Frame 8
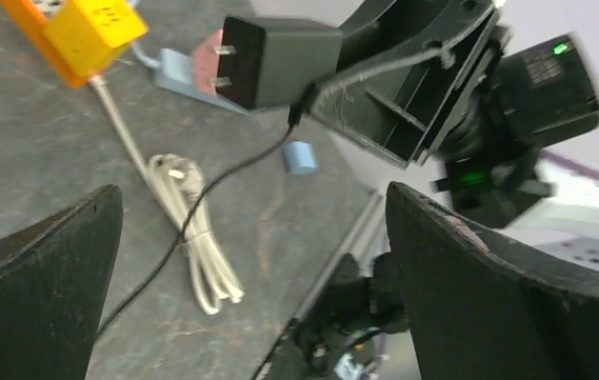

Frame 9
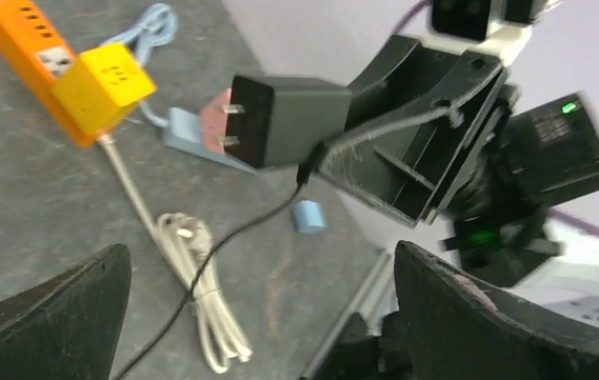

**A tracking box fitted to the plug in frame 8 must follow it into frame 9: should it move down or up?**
down

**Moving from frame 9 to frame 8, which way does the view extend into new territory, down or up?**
down

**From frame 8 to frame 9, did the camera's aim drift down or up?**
up

